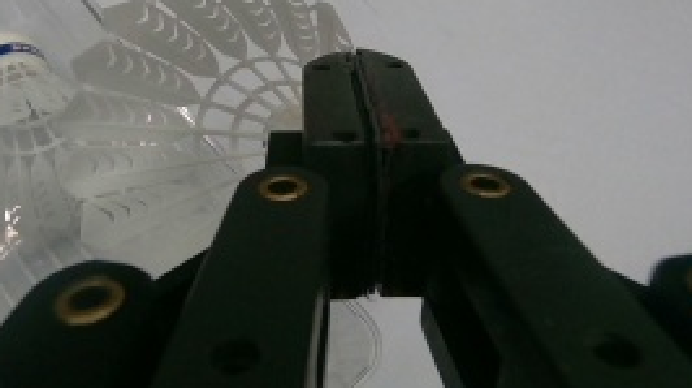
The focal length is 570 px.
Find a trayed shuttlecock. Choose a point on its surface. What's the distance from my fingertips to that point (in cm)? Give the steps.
Where the fingertips would meet: pixel (348, 111), depth ≈ 10.8 cm
Trayed shuttlecock: pixel (14, 196), depth ≈ 21.2 cm
Forward = object depth - fingertip depth = 21.2 - 10.8 = 10.4 cm
Right of the fingertips ≈ -12.2 cm
Down from the fingertips ≈ 2.7 cm
Distance = sqrt(forward^2 + right^2 + down^2) = sqrt(10.4^2 + (-12.2)^2 + 2.7^2) = 16.3 cm
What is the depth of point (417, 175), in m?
0.09
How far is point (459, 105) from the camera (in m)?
0.28
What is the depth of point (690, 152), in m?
0.30
